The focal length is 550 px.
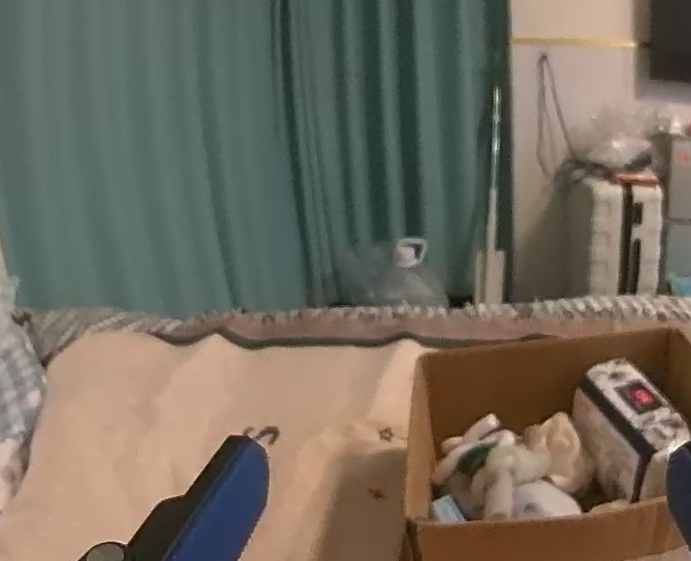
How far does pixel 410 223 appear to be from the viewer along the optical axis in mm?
2295

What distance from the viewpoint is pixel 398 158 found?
7.270ft

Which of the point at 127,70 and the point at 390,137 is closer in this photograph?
the point at 127,70

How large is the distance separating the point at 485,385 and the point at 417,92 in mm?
1870

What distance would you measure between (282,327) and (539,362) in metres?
0.37

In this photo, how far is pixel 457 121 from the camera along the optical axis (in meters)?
2.11

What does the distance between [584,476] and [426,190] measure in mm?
1936

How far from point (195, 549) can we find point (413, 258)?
1.71m

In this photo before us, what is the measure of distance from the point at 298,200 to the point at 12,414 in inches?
75.77

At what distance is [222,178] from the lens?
1662 mm

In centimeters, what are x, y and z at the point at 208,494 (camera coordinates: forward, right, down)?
(9.9, -2.8, 4.0)

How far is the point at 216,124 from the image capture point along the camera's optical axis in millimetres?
1618

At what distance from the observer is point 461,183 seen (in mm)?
2191

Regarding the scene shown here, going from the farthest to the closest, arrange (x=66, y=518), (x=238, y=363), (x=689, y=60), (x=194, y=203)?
1. (x=689, y=60)
2. (x=194, y=203)
3. (x=238, y=363)
4. (x=66, y=518)

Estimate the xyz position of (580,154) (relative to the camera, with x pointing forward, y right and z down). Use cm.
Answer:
(195.6, 89.5, -50.1)

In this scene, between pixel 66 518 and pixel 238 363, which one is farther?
pixel 238 363

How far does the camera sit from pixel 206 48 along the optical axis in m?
1.52

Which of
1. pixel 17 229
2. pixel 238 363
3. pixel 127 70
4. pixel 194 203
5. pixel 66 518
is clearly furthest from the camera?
pixel 194 203

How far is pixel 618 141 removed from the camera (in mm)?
1656

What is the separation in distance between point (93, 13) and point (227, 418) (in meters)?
0.99

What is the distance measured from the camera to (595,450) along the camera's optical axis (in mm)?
360

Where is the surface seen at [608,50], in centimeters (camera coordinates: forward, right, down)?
(182.4, 98.1, -91.6)

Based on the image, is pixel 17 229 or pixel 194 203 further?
pixel 194 203
